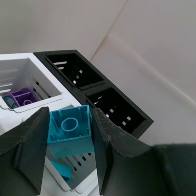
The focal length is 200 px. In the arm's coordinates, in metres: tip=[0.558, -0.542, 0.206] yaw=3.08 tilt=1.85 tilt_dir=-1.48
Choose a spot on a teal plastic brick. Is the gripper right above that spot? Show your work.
Teal plastic brick: at (68, 127)
Where the gripper would land: (67, 114)
Offset right in the image: about 0.005 m
Offset up in the image: about -0.006 m
Image right, in the arm's axes = (cos(yaw), sin(yaw)) = (cos(3.08), sin(3.08)) = (-0.998, 0.062)
Image up, in the arm's axes = (-sin(yaw), cos(yaw)) = (-0.062, -0.998)
Move = offset right * image right + offset up * image up = 0.005 * (-0.998, 0.062) + (-0.006) * (-0.062, -0.998) = (-0.005, 0.006) m
Target = tip + move = (0.558, -0.542) + (-0.005, 0.006) = (0.553, -0.536) m
Distance to move = sqrt((-0.005)^2 + 0.006^2) = 0.008 m
Lined up (within 0.02 m)? 0.008 < 0.02, so yes
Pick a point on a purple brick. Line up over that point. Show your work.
Purple brick: at (23, 96)
Where the gripper would land: (67, 114)
Offset right in the image: about -0.032 m
Offset up in the image: about 0.100 m
Image right, in the arm's axes = (cos(yaw), sin(yaw)) = (cos(3.08), sin(3.08)) = (-0.998, 0.062)
Image up, in the arm's axes = (-sin(yaw), cos(yaw)) = (-0.062, -0.998)
Move = offset right * image right + offset up * image up = -0.032 * (-0.998, 0.062) + 0.100 * (-0.062, -0.998) = (0.026, -0.102) m
Target = tip + move = (0.558, -0.542) + (0.026, -0.102) = (0.584, -0.644) m
Distance to move = sqrt(0.026^2 + (-0.102)^2) = 0.105 m
Lined up already (within 0.02 m)? 0.105 >= 0.02, so no
